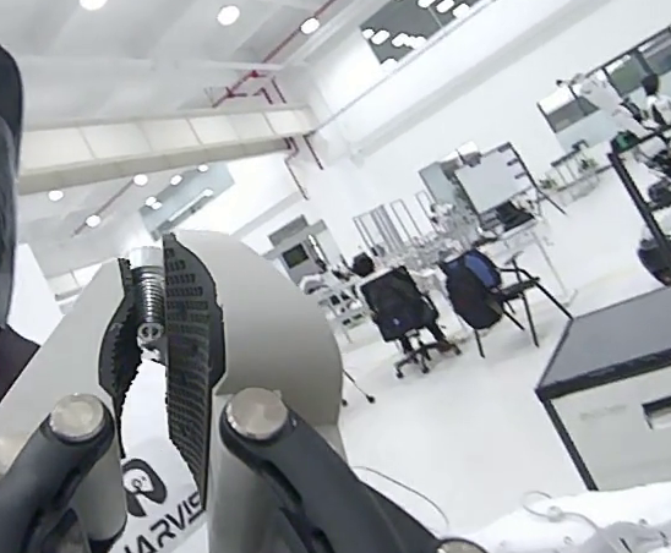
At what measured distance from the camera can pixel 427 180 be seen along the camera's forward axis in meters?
6.010

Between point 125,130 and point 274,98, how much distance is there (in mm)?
2039

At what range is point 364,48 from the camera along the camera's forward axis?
6679mm

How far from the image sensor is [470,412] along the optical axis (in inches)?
144.26

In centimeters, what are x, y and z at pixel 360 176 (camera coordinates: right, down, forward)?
(19.5, -107.9, 674.6)

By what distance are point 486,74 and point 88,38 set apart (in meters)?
3.770

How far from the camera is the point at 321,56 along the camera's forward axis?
272.52 inches

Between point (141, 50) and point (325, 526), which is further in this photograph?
point (141, 50)

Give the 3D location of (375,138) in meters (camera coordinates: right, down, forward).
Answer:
(0.355, -1.473, 6.631)

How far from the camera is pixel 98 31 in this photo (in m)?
4.725

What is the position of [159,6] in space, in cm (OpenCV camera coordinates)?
(-157.1, -237.9, 495.9)

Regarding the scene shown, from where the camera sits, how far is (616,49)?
5513 millimetres

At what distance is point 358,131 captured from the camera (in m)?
6.703

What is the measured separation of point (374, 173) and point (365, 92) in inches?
35.14

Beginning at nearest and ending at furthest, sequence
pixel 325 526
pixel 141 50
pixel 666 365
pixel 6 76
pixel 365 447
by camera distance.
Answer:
pixel 325 526 < pixel 6 76 < pixel 666 365 < pixel 365 447 < pixel 141 50

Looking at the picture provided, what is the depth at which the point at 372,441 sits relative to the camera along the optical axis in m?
3.957

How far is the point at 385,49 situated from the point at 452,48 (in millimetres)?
784

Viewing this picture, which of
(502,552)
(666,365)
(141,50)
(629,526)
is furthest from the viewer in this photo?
(141,50)

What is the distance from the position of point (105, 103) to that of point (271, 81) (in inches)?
86.26

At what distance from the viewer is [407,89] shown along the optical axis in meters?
6.374

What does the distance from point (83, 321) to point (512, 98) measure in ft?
20.635

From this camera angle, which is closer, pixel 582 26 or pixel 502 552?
pixel 502 552

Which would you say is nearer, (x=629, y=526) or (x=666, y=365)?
(x=629, y=526)
